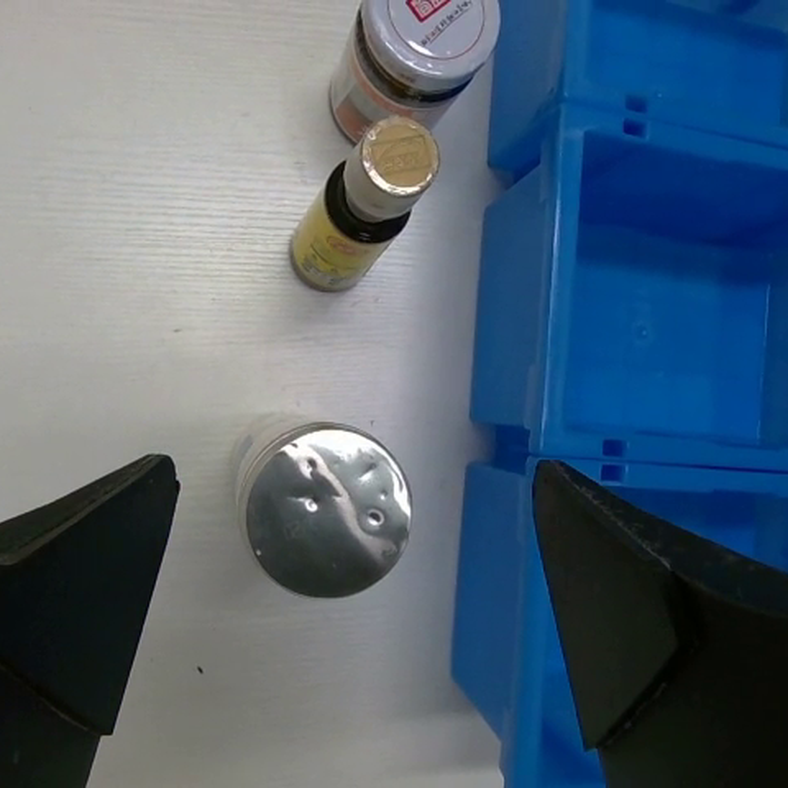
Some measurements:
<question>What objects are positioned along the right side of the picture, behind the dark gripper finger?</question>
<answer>Blue plastic bins</answer>
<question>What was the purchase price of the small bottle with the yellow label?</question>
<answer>The price of the bottle cannot be determined from the photo.</answer>
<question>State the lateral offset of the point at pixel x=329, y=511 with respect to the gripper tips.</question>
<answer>Left 0.4 inches.</answer>
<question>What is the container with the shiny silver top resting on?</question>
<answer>A pale, wood-grained surface</answer>
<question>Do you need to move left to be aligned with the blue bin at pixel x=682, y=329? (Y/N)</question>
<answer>N.</answer>
